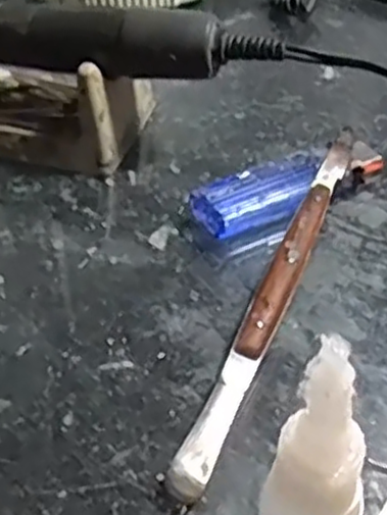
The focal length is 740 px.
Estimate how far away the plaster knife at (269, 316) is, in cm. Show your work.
Edge pixels: (344, 131), (177, 500)
Actual span across the line of sight ≈ 14.0 cm
Span in pixels = sqrt((344 - 177)^2 + (500 - 131)^2) = 405 px
Distance = focal length * actual span / span in pixels = 740 * 14.0 / 405 = 25.6 cm
